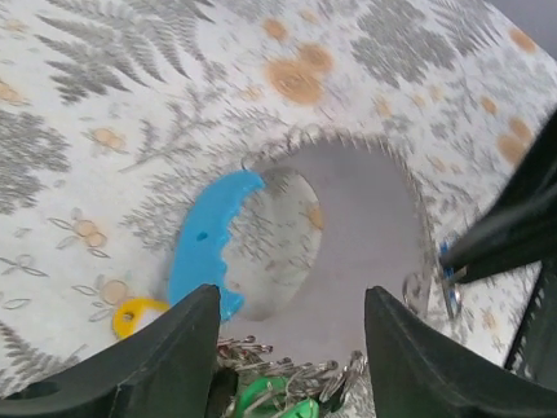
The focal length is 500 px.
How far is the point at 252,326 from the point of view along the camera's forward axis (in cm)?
25.4

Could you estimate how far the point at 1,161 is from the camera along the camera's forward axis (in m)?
0.253

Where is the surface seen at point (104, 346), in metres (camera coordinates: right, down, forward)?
(-0.078, 0.061, 0.224)

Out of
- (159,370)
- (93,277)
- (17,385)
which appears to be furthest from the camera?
(93,277)

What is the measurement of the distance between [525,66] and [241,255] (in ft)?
1.453

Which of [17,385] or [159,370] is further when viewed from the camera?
[17,385]

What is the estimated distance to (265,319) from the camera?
0.863 feet

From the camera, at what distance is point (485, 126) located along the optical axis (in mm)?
451

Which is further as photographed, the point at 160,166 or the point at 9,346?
the point at 160,166

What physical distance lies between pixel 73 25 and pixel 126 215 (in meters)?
0.139

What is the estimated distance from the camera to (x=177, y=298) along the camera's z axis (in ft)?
0.773

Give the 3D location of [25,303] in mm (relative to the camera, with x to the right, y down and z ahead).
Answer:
(-110, 41, 221)

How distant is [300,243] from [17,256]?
0.483ft

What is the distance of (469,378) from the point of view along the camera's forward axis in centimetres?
7.9

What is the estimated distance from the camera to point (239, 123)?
1.088ft

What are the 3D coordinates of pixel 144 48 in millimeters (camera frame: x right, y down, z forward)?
(-87, -103, 334)

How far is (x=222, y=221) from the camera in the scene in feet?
0.857

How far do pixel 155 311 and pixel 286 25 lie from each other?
0.268 m

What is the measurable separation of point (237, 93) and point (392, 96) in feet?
0.468

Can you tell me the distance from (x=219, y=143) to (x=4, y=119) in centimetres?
11.6

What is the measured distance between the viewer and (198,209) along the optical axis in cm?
27.2

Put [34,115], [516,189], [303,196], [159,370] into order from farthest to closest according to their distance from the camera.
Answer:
1. [303,196]
2. [34,115]
3. [516,189]
4. [159,370]

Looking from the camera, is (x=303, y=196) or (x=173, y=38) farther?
(x=173, y=38)
